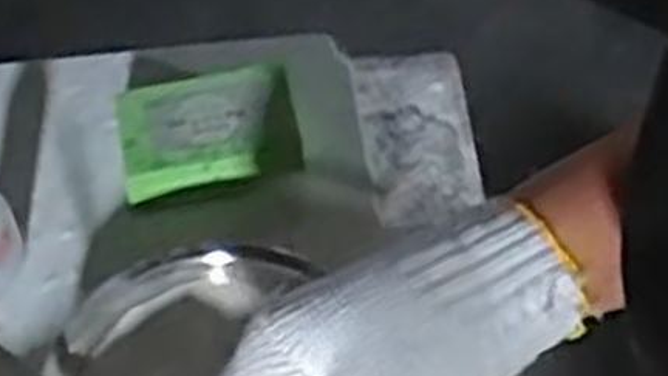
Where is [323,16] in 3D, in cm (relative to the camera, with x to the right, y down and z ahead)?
(-1.6, -27.4, 198.0)

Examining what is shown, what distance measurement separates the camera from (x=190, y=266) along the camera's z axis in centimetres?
56.9

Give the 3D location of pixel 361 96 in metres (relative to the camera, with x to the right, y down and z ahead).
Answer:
(0.015, -0.051, 0.692)

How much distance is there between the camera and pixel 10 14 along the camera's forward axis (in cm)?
191.2

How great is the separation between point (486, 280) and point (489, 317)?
0.01m

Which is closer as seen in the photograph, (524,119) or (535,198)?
(535,198)

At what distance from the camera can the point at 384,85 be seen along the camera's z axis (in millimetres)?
699

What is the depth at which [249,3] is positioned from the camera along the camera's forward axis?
200.2 cm

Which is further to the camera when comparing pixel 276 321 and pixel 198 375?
pixel 198 375

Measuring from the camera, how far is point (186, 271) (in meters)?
0.57

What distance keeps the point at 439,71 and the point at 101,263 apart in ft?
0.74

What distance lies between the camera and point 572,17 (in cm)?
179.4

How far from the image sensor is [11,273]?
1.979 feet

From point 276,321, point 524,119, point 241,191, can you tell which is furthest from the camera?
point 524,119

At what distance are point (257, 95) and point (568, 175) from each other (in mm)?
251

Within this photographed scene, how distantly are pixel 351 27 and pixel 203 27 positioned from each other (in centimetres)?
24.7

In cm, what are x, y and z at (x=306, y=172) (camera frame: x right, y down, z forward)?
(-1.4, -0.8, 63.8)

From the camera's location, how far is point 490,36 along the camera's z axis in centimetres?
179.8

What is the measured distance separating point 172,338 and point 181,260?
3.5cm

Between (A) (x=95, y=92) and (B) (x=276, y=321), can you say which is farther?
(A) (x=95, y=92)

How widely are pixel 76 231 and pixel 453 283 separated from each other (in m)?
0.28

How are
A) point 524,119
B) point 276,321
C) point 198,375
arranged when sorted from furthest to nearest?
point 524,119 → point 198,375 → point 276,321

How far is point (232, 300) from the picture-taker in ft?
1.86
